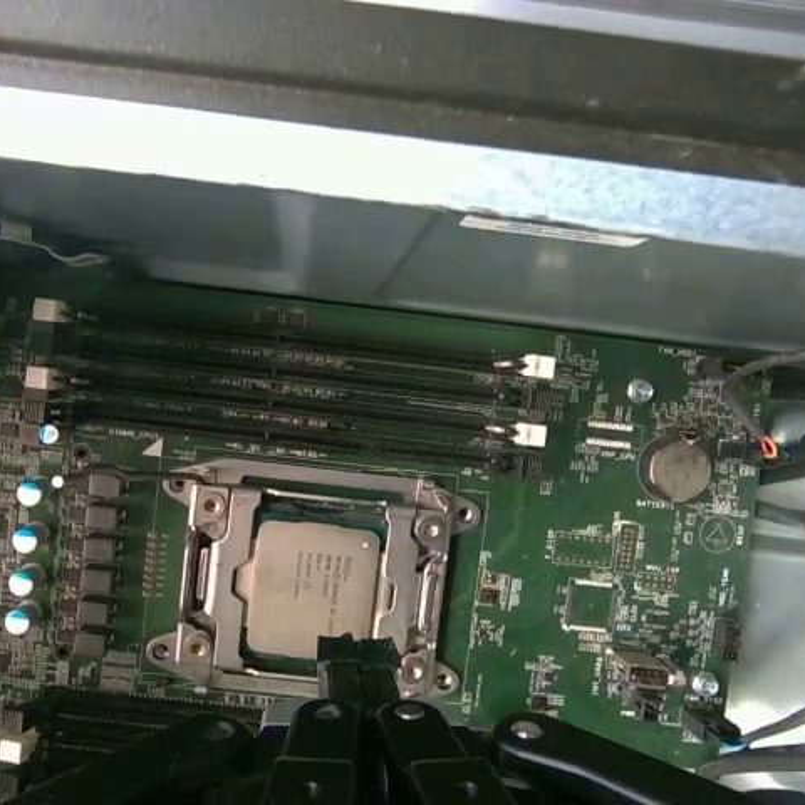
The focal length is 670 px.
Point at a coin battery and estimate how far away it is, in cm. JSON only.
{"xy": [675, 467], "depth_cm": 21.4}
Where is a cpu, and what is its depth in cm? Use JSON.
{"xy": [304, 584], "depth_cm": 21.2}
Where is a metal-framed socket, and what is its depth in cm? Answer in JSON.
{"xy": [202, 581], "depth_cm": 21.4}
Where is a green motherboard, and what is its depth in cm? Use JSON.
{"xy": [587, 581], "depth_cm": 22.1}
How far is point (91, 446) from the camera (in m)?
0.217
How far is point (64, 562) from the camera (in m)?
0.218
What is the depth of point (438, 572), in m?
0.215
